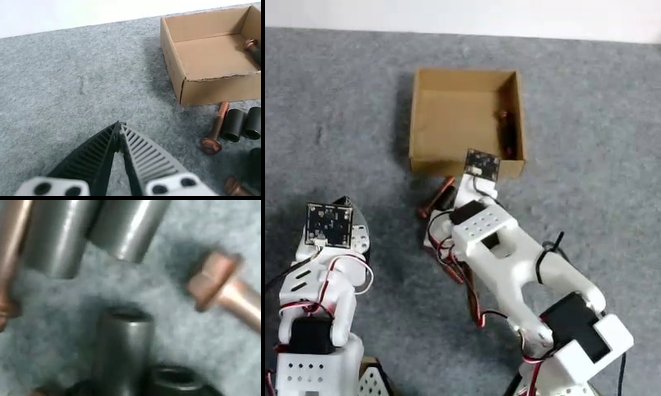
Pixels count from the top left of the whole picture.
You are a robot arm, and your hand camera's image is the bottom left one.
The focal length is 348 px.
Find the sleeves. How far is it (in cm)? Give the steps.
Position in the image: (62, 217)
Endpoints: (32, 203), (90, 224)
Size in the image = sqrt((90 - 32)^2 + (224 - 203)^2) = 62 px
Actual size ≈ 1.8 cm
Depth = focal length * actual size / size in the image = 348 * 1.8 / 62 = 10.1 cm
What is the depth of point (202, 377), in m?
0.113
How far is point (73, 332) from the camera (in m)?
0.118
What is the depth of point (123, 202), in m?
0.093
